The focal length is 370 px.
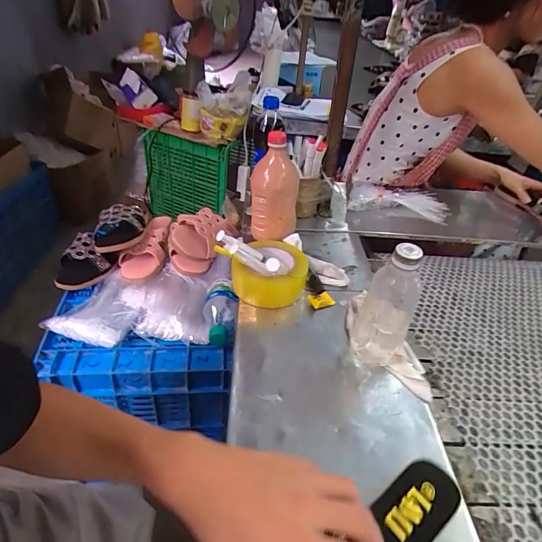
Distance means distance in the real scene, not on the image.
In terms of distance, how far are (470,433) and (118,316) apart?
0.56 metres

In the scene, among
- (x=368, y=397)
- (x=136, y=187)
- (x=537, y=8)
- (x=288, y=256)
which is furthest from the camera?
(x=136, y=187)

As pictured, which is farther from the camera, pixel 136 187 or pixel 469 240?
pixel 136 187

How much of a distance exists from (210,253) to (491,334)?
52.3cm

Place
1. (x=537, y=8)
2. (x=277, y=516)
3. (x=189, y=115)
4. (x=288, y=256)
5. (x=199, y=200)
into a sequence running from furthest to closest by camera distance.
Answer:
(x=199, y=200)
(x=189, y=115)
(x=537, y=8)
(x=288, y=256)
(x=277, y=516)

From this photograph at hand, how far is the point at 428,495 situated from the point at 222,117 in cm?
126.7

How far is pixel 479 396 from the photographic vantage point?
507 millimetres

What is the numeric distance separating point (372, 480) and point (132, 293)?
1.637ft

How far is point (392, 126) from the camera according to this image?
0.85 metres

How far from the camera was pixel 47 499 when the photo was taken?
0.41 metres

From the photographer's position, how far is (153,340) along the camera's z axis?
63.0cm

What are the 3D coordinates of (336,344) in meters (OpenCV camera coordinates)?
(0.094, 0.104, 0.526)

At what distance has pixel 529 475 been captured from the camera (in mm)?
424

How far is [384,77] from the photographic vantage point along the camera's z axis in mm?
1684

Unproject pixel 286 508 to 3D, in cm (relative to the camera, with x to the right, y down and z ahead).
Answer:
(1.1, 17.5, 27.1)

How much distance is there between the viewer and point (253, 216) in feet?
2.18

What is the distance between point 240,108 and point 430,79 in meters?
0.70

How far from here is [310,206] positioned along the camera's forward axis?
30.98 inches

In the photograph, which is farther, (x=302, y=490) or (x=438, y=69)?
(x=438, y=69)

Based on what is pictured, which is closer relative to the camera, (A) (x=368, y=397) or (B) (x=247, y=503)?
(B) (x=247, y=503)

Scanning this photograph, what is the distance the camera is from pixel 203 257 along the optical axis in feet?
2.37

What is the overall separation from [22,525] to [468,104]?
3.532ft

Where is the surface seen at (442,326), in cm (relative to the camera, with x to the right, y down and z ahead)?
(28.7, 9.3, 62.0)
